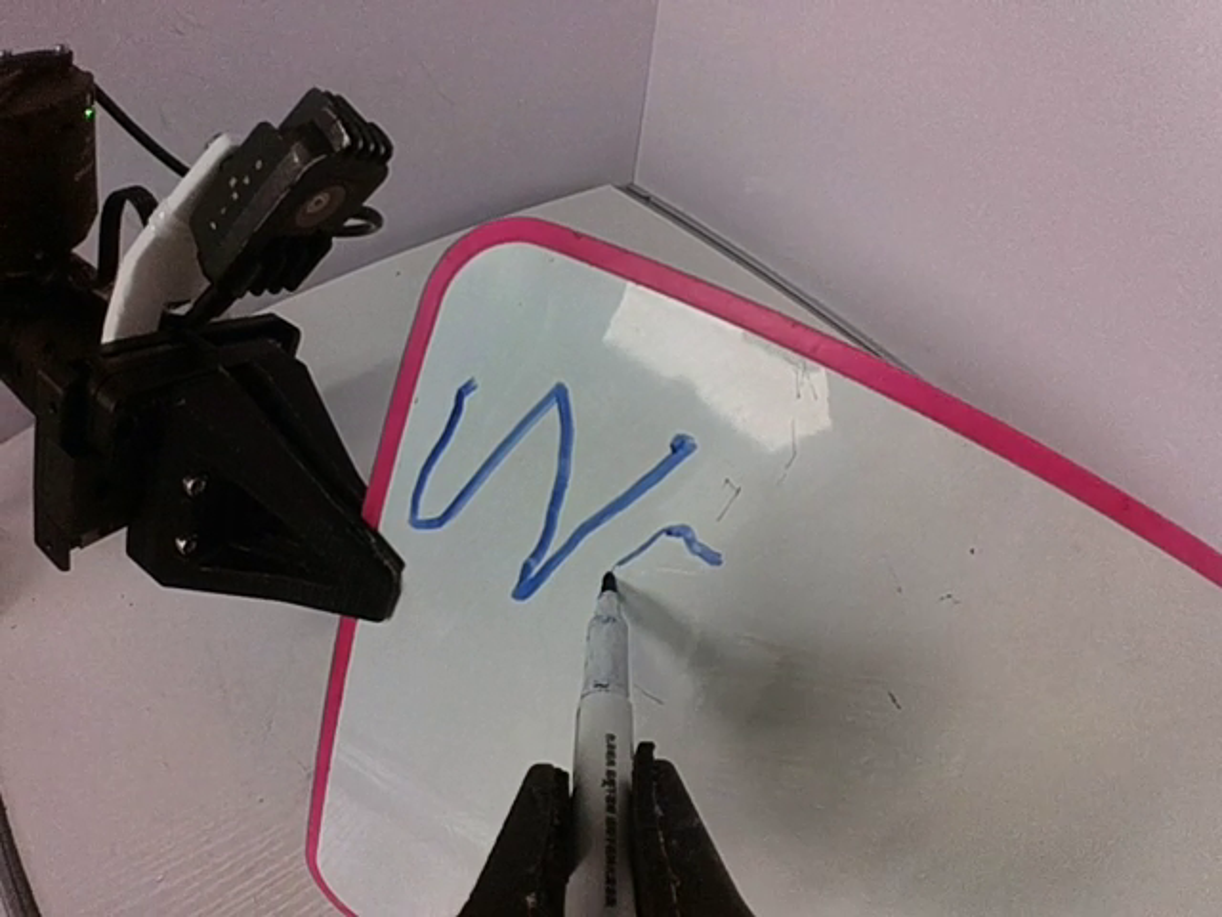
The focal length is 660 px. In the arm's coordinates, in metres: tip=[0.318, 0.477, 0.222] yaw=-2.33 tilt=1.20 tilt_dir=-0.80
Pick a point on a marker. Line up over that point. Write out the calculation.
Marker: at (608, 669)
Spot straight below the gripper: (611, 787)
Gap right in the image ≈ 0.001 m
Gap up in the image ≈ 0.024 m
Image right, in the arm's axes = (cos(yaw), sin(yaw)) = (cos(-2.33), sin(-2.33)) = (-0.688, -0.725)
Image up, in the arm's axes = (-sin(yaw), cos(yaw)) = (0.725, -0.688)
Move = gap right × image right + gap up × image up = 0.001 × (-0.688, -0.725) + 0.024 × (0.725, -0.688) = (0.017, -0.017) m
New position = tip + move = (0.318, 0.477) + (0.017, -0.017) = (0.335, 0.460) m
Distance to move = √(0.017² + (-0.017)²) = 0.024 m
Lined up before the move (within 0.02 m)? 0.024 ≥ 0.02, so no
